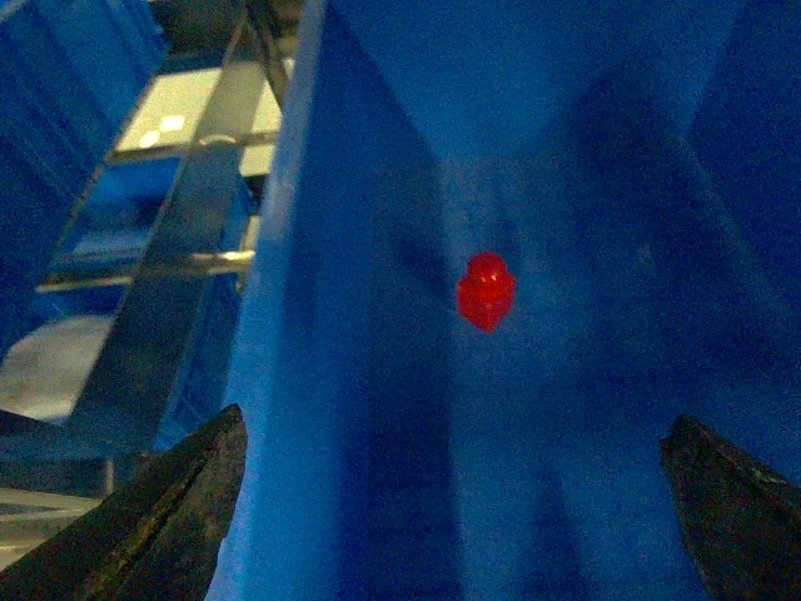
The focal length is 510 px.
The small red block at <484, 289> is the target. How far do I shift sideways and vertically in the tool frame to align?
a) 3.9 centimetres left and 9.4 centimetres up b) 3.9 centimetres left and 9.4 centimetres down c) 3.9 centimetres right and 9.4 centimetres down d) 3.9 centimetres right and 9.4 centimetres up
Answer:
c
